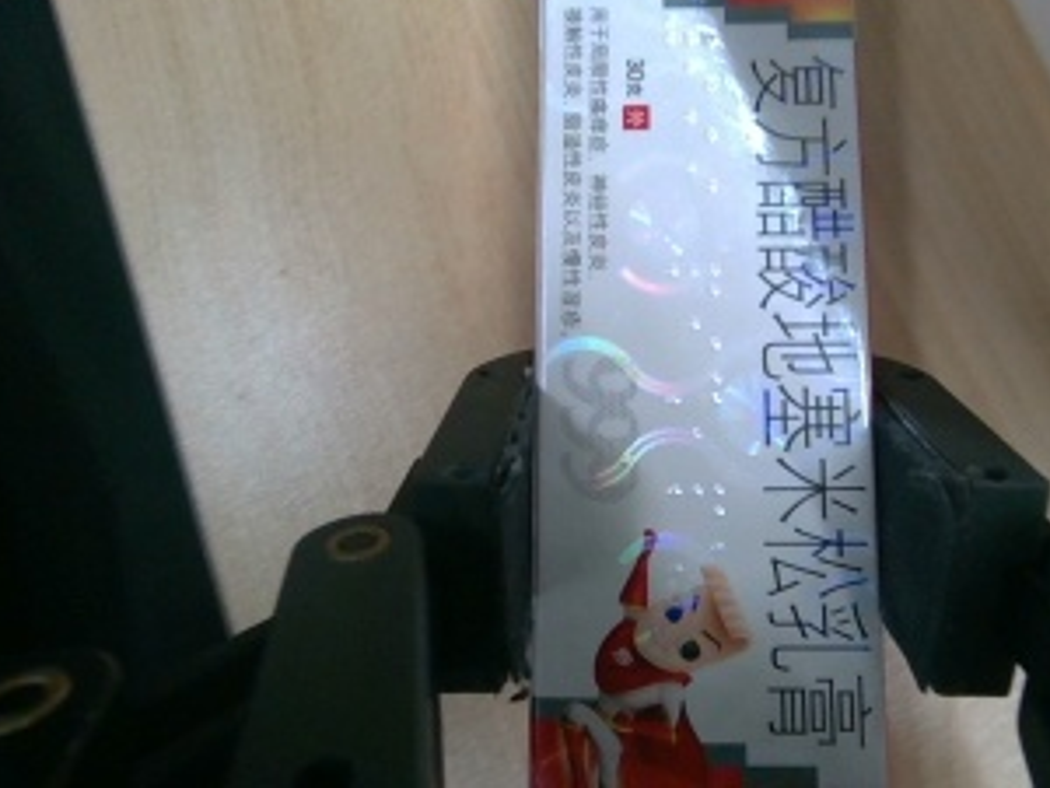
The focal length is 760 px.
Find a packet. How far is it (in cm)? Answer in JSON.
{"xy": [705, 625], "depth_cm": 7.5}
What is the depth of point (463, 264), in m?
0.118
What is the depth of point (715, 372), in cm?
7.9
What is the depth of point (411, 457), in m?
0.115
